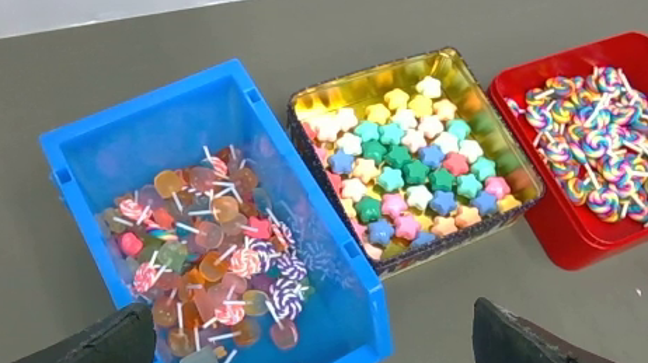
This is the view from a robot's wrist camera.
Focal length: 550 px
Query: In this image, is the blue bin located at <108, 153> less than 25 in from the tips of the fingers? Answer yes or no.
Result: Yes.
Query: Distance the end effector must still advance to draw even with the red tray located at <575, 240>? Round it.
Result: Around 8 in.
Query: Is the red tray located at <575, 240> to your left, gripper-wise? Answer yes or no.
Result: No.
